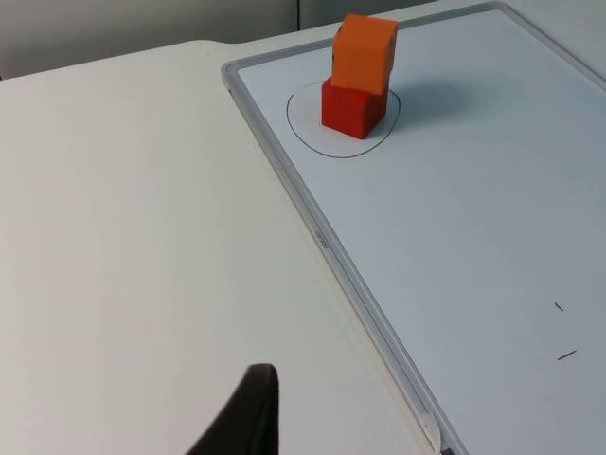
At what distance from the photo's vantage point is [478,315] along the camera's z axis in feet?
1.494

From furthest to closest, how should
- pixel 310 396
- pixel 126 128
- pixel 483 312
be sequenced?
pixel 126 128
pixel 483 312
pixel 310 396

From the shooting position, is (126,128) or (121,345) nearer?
(121,345)

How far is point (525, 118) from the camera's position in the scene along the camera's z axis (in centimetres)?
61.3

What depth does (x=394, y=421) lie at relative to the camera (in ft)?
1.325

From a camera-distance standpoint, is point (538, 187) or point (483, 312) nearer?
point (483, 312)

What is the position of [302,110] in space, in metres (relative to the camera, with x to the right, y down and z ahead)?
(-0.004, -0.138, 0.629)

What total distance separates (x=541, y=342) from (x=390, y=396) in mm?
123

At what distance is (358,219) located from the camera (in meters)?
0.524

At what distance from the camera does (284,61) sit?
694 mm

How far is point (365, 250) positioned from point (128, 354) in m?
0.209

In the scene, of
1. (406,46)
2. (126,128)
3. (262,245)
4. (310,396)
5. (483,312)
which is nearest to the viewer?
(310,396)

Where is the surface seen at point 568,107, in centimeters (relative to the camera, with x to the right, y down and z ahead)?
(28.0, -13.9, 62.6)

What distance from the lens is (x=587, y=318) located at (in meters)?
0.452

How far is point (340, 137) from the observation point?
0.597 meters

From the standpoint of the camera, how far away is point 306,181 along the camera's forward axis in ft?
1.826

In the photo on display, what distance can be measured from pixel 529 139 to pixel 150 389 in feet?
1.416

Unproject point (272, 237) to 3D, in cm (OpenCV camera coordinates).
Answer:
(-3.0, 0.0, 51.6)

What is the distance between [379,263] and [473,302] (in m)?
0.082

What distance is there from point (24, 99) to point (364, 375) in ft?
1.635

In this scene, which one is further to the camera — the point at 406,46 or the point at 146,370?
the point at 406,46

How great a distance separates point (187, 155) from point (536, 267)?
34.5 centimetres

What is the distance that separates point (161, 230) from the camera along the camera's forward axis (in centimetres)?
52.3
